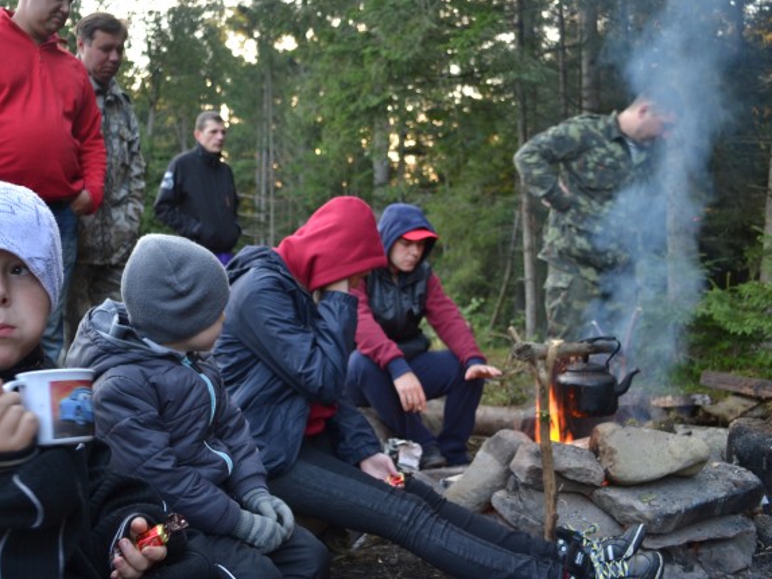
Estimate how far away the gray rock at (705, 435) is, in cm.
506.8
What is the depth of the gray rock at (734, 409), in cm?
583.6
